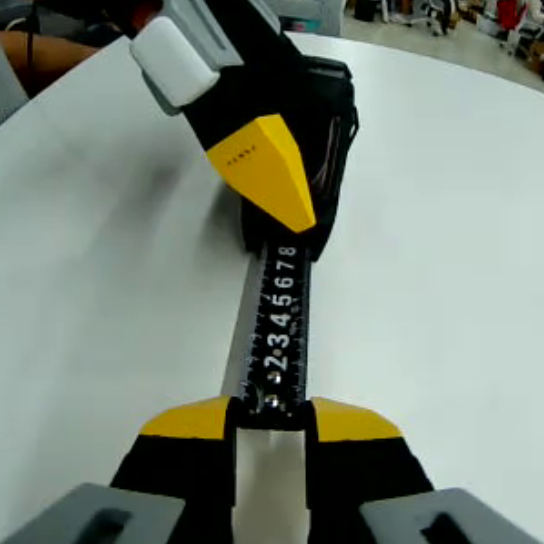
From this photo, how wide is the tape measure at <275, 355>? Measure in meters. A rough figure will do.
Roughly 0.02 meters.
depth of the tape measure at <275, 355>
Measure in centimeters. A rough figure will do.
Close to 13 centimeters.
